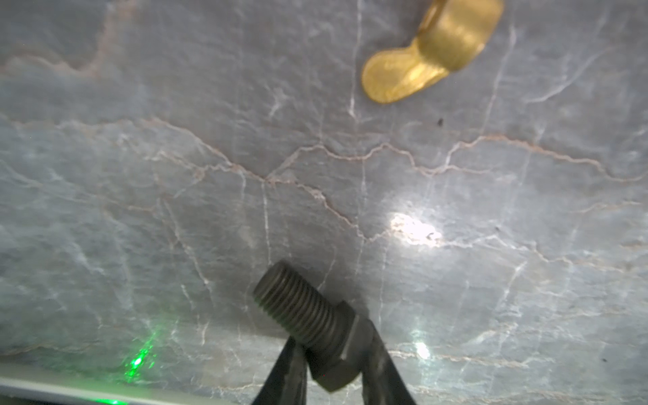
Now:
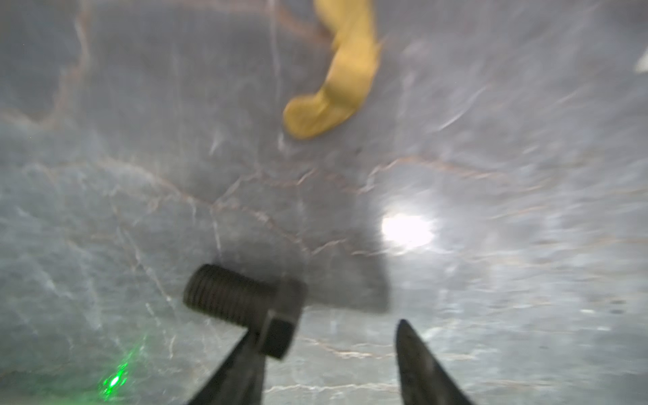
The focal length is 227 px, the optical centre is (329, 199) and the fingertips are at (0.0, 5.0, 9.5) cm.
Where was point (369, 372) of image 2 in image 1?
[411, 373]
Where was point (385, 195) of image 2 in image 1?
[462, 178]
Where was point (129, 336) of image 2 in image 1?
[160, 319]
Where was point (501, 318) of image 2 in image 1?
[564, 325]
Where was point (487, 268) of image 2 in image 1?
[562, 269]
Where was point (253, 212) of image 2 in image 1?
[309, 189]
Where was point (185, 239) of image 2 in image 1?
[231, 216]
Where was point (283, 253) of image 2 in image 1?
[336, 238]
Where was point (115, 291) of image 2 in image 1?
[149, 269]
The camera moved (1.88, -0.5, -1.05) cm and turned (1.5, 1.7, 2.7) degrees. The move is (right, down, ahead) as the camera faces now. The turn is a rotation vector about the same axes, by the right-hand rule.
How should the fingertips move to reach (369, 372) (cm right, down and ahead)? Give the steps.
Match in image 1: (411, 373)
Lens distortion: small
Corrected for the turn = (411, 373) rotated by (-1.5, -1.7, -2.7) degrees = (413, 377)
Shift in x = 413 - 369 = 44 px
Pixels from centre = 413 - 329 = 84 px
Depth = (focal length * move right - pixels from centre * move ahead) / shift = (227 * 1.88 - 84 * (-1.05)) / 44 = (426.76 - (-88.2)) / 44 = 514.96 / 44 = 11.7 cm
Right of the camera ~ 2.1 cm
Down from the camera ~ 8.4 cm
From the fingertips = (right, down, depth) - fingertips = (2.1, 8.4, 11.7) - (0.0, 5.0, 9.5) = (2.1, 3.4, 2.2) cm
Between the fingers? no
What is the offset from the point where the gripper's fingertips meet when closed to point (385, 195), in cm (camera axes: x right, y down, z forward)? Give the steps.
Match in image 1: (462, 178)
Lens distortion: small
Corrected for the turn = (462, 178) rotated by (-1.5, -1.7, -2.7) degrees = (452, 178)
Shift in x = 452 - 385 = 67 px
Pixels from centre = 452 - 329 = 123 px
Depth = (focal length * move right - pixels from centre * move ahead) / shift = (227 * 1.88 - 123 * (-1.05)) / 67 = (426.76 - (-129.15)) / 67 = 555.91 / 67 = 8.3 cm
Right of the camera = (x - centre x) * depth / focal length = (385 - 329) * 8.3 / 227 = 2.0 cm
Down from the camera = (y - centre y) * depth / focal length = (195 - 199) * 8.3 / 227 = -0.1 cm
From the fingertips = (right, down, depth) - fingertips = (2.0, -0.1, 8.3) - (0.0, 5.0, 9.5) = (2.0, -5.1, -1.2) cm
Between the fingers? no
